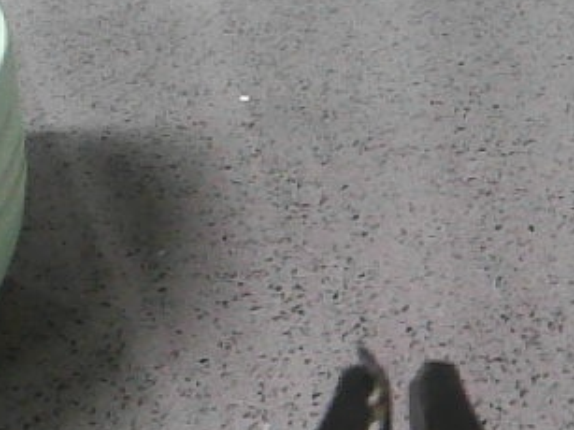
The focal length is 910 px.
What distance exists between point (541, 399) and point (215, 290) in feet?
0.381

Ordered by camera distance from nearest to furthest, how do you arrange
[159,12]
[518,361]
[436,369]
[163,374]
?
[436,369] → [518,361] → [163,374] → [159,12]

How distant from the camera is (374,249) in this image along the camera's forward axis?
0.317 m

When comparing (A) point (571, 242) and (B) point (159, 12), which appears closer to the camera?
(A) point (571, 242)

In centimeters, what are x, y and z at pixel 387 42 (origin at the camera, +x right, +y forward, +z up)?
(4.8, 42.9, 8.2)

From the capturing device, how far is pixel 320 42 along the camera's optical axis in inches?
17.31

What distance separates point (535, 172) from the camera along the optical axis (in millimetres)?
333

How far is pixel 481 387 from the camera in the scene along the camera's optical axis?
0.262 m

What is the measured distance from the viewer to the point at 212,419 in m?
0.273

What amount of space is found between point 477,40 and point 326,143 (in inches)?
3.90

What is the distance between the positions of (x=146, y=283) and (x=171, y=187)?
5.4 centimetres

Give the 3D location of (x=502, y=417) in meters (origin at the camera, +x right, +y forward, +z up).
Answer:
(0.060, 0.253, -0.057)

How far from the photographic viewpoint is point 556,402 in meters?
0.253

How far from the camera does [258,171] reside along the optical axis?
14.40 inches

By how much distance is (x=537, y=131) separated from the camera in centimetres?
35.3

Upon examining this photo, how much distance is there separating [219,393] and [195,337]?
2.6 cm

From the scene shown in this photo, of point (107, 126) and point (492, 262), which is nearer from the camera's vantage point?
point (492, 262)

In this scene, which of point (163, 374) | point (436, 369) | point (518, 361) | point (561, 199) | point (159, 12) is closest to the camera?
point (436, 369)

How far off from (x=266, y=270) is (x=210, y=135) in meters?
0.093

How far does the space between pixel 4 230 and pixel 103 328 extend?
0.055 meters

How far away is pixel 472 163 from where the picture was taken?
34.4 centimetres

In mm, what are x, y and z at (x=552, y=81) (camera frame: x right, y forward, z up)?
(113, 379, 57)

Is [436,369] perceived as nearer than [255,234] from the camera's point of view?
Yes
